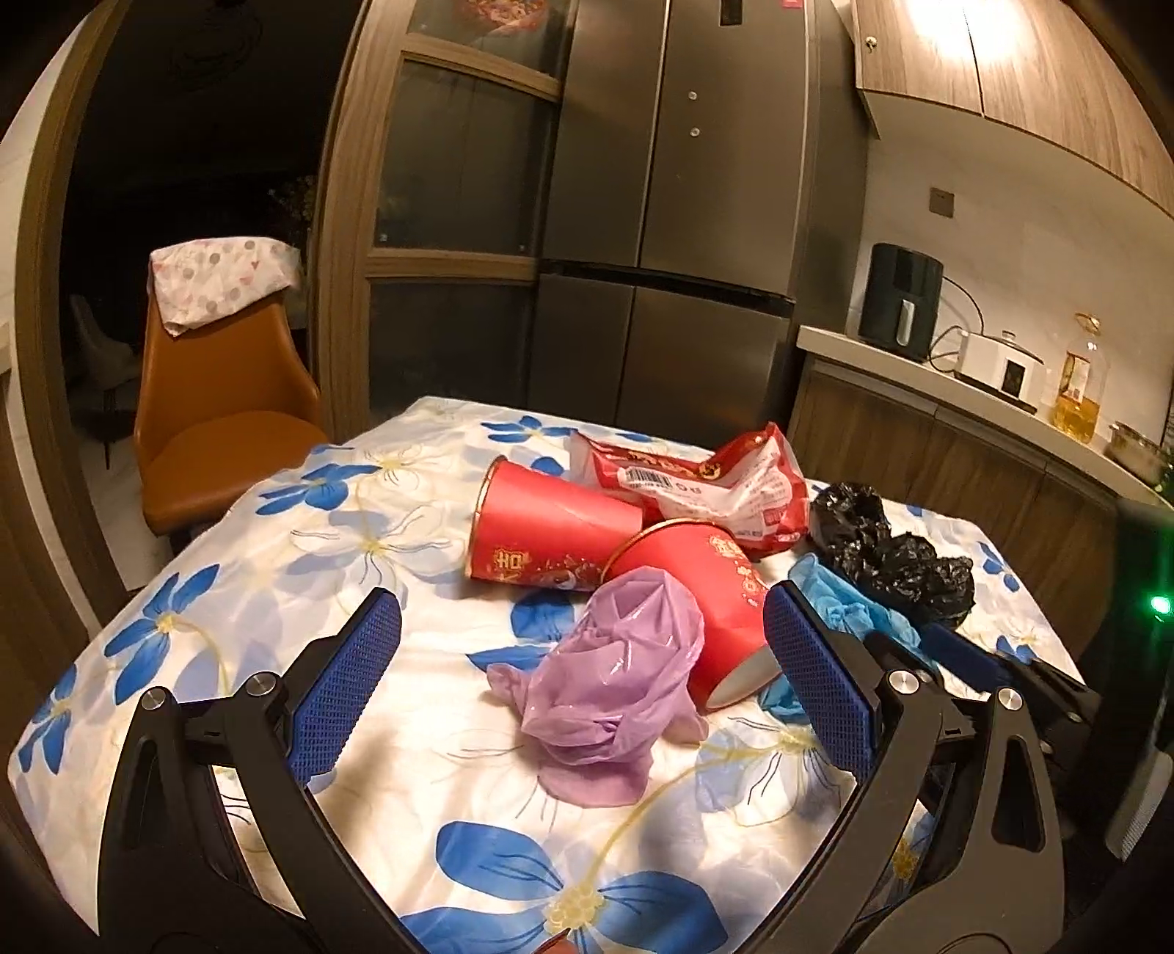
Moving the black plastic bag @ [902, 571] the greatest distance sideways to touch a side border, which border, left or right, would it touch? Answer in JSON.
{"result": "left"}
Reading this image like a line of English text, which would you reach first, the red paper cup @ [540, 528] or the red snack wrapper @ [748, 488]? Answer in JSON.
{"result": "the red paper cup"}
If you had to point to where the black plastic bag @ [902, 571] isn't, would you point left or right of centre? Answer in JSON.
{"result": "left"}
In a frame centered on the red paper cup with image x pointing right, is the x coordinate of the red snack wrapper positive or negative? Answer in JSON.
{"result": "positive"}
